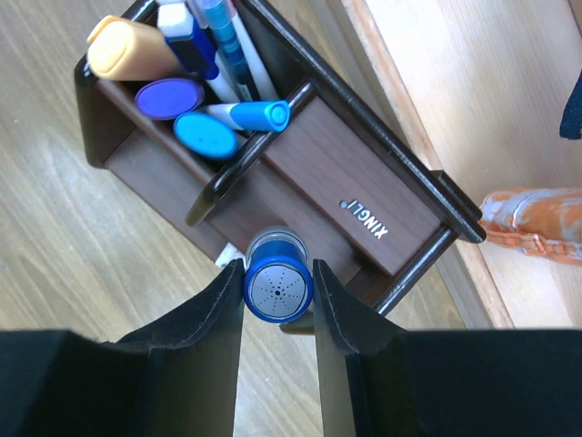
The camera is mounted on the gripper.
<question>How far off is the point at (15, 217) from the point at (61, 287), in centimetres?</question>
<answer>Approx. 6.5 centimetres.</answer>
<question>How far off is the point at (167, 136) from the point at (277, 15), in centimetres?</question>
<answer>Approx. 7.3 centimetres.</answer>
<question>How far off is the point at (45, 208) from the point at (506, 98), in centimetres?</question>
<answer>Approx. 40.7 centimetres.</answer>
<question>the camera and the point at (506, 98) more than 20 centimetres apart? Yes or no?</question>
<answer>Yes.</answer>
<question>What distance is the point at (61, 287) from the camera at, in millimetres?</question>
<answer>Approx. 284 millimetres.</answer>
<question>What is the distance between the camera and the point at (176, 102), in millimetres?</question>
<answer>Approx. 145 millimetres.</answer>
